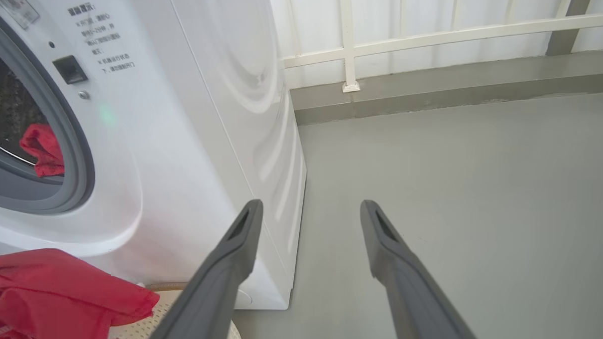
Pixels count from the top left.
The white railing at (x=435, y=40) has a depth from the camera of 89.8 cm.
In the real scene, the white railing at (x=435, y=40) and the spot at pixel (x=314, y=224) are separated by 82.2 cm, point to point.
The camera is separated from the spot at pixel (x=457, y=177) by 64.7 cm.
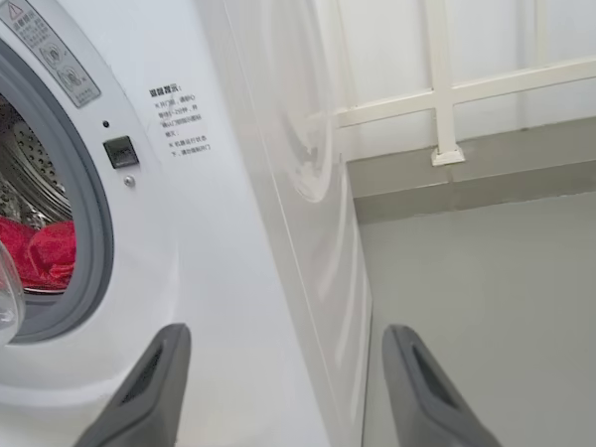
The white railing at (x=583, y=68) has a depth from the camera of 105.8 cm.
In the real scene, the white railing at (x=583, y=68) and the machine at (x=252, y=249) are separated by 99.0 cm, point to point.
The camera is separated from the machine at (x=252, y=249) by 36.7 cm.
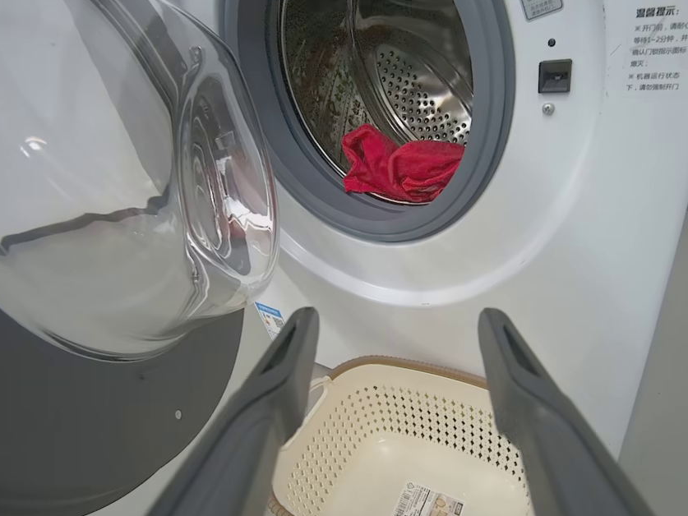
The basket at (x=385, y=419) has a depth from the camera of 58.8 cm.
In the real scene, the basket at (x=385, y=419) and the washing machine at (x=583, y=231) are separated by 40.4 cm, point to point.
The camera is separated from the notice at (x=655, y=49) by 21.7 cm.
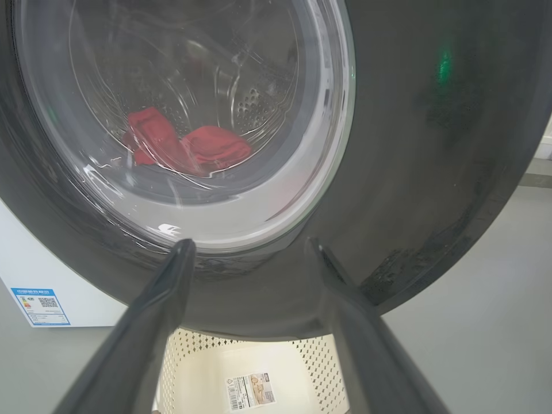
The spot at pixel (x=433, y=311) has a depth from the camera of 72.3 cm.
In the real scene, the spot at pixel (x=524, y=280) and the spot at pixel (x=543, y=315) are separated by 12.9 cm, point to point.
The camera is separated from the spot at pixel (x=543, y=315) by 77.7 cm.
